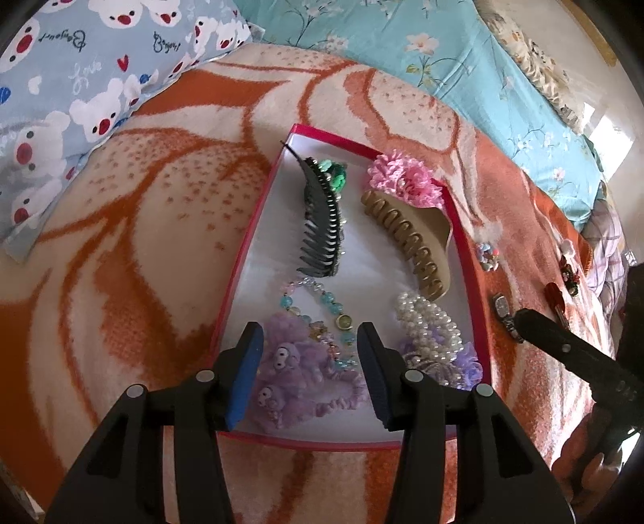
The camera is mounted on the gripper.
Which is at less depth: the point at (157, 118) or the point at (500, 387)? the point at (500, 387)
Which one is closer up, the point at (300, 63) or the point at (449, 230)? the point at (449, 230)
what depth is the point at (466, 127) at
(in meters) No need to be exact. 0.38 m
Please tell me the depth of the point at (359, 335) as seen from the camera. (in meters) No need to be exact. 0.12 m
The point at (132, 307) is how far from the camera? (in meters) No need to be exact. 0.13 m
